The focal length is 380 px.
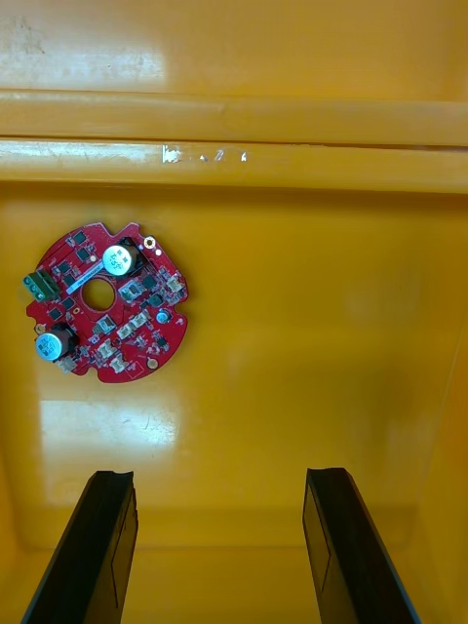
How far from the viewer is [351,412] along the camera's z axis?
25.4cm

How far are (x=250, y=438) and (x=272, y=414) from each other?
24 millimetres

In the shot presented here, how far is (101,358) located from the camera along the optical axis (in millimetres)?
220

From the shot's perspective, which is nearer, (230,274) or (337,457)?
(230,274)

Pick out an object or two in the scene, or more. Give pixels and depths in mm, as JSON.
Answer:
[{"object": "board", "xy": [106, 304], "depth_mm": 218}]

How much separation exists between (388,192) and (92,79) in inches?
6.00

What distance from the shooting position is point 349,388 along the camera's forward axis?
248 mm

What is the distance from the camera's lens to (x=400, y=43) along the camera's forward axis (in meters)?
0.186

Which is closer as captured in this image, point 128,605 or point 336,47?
point 336,47

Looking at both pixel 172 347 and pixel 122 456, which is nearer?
pixel 172 347

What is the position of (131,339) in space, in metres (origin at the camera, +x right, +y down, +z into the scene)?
(-0.053, 0.021, 0.218)

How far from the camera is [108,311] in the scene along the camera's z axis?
215 millimetres

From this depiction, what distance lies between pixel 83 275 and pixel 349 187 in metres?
0.145

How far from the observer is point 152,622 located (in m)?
0.254

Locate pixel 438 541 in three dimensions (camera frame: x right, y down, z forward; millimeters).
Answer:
(150, 168, 265)

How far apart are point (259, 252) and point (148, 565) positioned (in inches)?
9.74

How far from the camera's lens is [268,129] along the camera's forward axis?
139 millimetres

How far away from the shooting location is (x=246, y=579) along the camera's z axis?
277 millimetres
